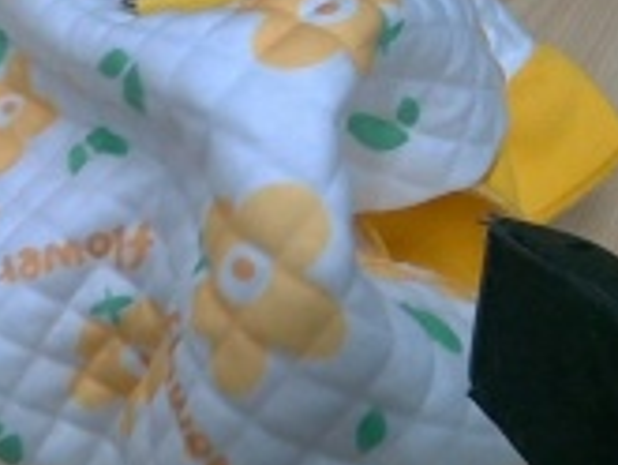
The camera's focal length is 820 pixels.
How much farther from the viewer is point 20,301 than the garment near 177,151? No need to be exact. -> Point 20,301 is 2 centimetres farther back.
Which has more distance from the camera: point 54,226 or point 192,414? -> The more distant is point 54,226.
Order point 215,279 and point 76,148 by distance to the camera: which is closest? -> Point 215,279, I think.
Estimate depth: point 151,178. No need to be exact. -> 15 centimetres, roughly.
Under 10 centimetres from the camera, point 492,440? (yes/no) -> no
